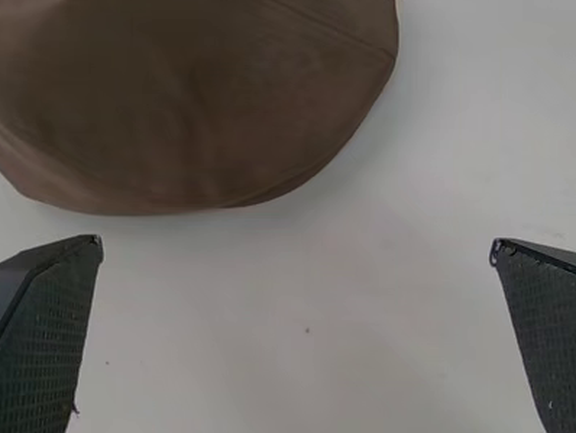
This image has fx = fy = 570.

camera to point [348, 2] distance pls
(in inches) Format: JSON {"estimate_in": 9.7}
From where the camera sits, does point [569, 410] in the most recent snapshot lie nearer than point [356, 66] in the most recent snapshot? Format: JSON {"estimate": true}
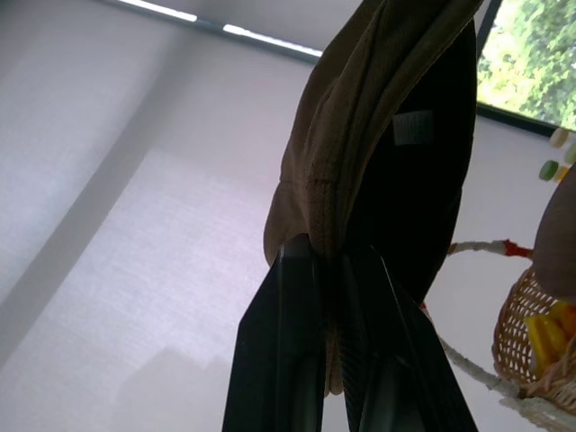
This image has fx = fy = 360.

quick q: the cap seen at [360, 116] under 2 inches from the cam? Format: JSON {"estimate": false}
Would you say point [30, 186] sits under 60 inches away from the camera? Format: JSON {"estimate": true}
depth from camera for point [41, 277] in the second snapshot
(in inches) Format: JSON {"estimate_in": 32.1}
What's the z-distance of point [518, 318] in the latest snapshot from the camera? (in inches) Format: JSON {"estimate_in": 20.3}
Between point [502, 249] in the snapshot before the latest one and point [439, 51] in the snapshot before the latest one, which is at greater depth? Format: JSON {"estimate": "point [439, 51] in the snapshot before the latest one"}
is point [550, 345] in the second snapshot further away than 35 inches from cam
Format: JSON {"estimate": false}
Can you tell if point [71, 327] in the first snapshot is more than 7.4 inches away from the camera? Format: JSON {"estimate": false}
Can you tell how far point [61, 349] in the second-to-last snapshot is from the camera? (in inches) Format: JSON {"estimate_in": 3.2}
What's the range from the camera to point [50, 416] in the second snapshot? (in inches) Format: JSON {"estimate_in": 28.1}
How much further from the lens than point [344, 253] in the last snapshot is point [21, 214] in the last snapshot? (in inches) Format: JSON {"estimate_in": 31.3}
